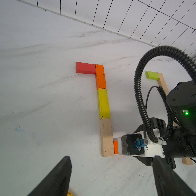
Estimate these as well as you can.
Measured at the fingertips, my distance to the orange rectangular block at pixel column 100, row 77 is 28.3 cm.
The left/right displacement of the red rectangular block at pixel column 85, row 68 relative to the tool tip is 7.5 cm left.
Aligning the fingers with the red rectangular block at pixel column 85, row 68, as seen in the wrist camera, takes a vertical move of 1.1 cm up.
